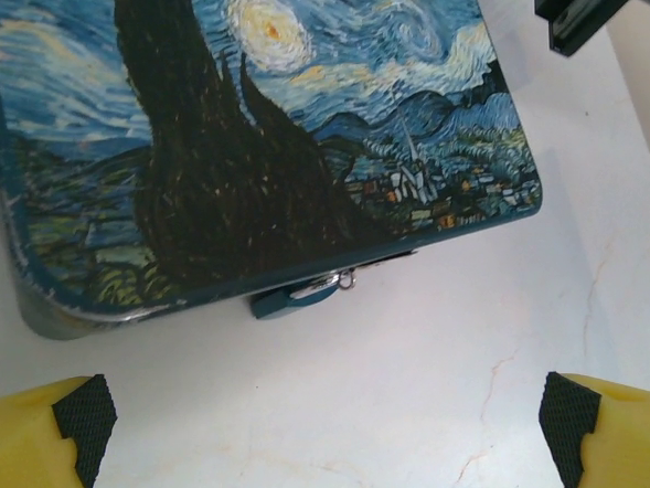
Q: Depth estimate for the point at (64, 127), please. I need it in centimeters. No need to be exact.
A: ~7 centimeters
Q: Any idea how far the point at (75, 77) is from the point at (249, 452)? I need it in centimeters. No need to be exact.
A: ~13 centimeters
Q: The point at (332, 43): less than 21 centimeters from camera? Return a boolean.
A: true
